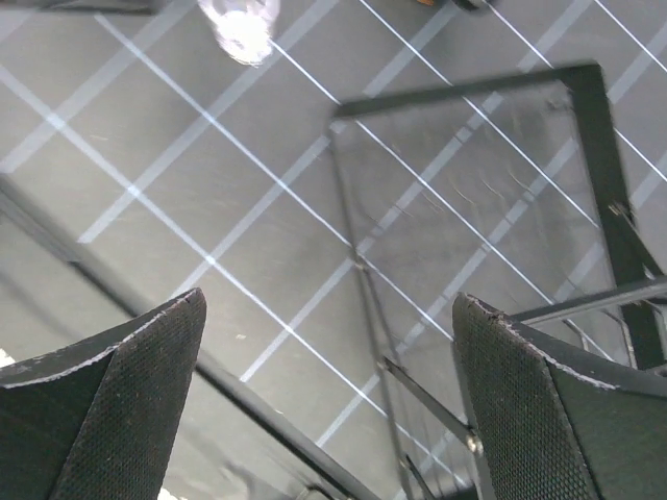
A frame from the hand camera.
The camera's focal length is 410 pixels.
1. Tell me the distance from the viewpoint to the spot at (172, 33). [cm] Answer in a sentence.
Seen from the camera, the spot at (172, 33) lies at a depth of 42.6 cm.
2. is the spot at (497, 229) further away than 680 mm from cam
Nope
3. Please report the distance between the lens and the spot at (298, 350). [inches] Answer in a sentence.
The spot at (298, 350) sits 16.8 in from the camera.
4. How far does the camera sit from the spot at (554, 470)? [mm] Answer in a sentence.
The distance between the lens and the spot at (554, 470) is 81 mm.
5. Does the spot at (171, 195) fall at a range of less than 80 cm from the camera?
Yep
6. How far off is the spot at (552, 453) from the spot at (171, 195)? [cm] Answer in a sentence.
The spot at (552, 453) lies at a distance from the spot at (171, 195) of about 40.9 cm.
